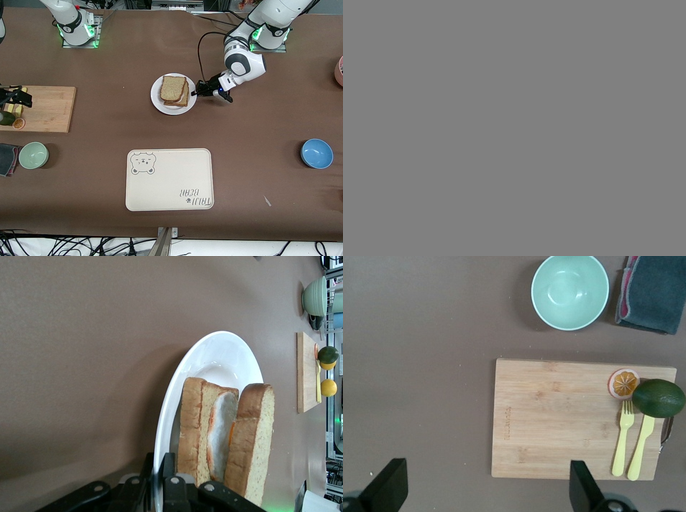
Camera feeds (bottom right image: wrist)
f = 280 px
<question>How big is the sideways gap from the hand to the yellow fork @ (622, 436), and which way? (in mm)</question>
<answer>230 mm to the right.</answer>
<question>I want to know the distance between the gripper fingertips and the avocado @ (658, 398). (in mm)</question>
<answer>385 mm.</answer>
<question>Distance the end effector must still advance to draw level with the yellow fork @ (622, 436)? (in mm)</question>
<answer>349 mm.</answer>
